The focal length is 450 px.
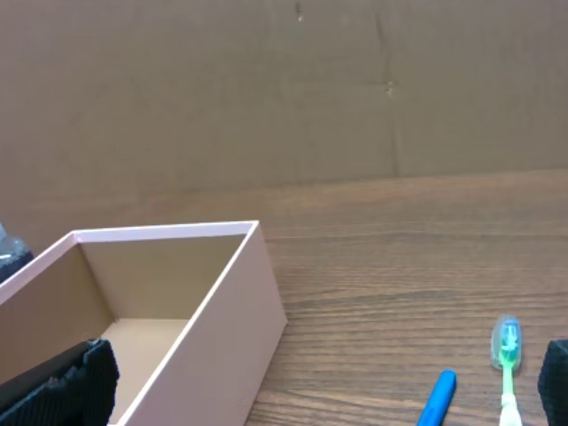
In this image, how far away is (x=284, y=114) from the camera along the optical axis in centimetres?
63.0

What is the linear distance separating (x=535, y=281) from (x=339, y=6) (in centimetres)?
38.6

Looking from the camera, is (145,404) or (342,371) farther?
(342,371)

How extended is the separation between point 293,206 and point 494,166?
0.891 ft

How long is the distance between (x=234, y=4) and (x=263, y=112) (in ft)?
0.47

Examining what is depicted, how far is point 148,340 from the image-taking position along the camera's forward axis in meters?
0.42

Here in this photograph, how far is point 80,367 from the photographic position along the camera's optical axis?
0.292 ft

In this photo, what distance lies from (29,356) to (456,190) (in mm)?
475

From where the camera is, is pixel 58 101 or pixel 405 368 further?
pixel 58 101

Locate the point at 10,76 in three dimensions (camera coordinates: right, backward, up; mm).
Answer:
(-439, -754, 221)

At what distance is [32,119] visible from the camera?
0.78 meters

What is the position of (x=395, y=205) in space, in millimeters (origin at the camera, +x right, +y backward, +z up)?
(141, -551, 10)

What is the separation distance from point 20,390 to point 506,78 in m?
0.57

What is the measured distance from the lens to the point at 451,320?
1.163ft

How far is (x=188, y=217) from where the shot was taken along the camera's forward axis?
0.66m

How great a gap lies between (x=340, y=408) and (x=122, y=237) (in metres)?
0.24

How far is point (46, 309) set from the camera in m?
0.39

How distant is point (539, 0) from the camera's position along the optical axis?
46.5cm

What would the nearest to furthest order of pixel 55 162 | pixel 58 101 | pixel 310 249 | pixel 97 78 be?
pixel 310 249 → pixel 97 78 → pixel 58 101 → pixel 55 162

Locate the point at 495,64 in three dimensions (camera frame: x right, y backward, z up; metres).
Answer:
(0.254, -0.510, 0.178)

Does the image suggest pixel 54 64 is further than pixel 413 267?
Yes

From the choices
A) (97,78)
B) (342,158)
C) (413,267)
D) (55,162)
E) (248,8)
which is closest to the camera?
(413,267)

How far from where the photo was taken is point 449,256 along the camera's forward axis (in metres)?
0.43
